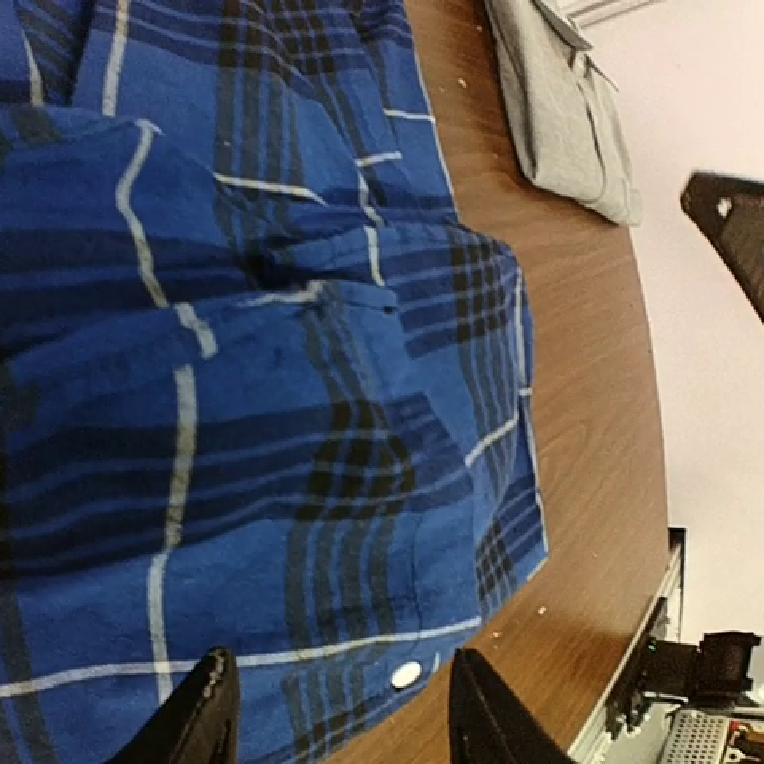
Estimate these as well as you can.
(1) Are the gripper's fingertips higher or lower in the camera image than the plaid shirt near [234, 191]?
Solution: lower
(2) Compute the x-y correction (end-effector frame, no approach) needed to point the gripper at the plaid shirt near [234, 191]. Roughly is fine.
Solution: left: 1 inch; up: 3 inches
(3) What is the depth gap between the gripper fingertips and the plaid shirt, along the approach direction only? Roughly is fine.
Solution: ~4 inches
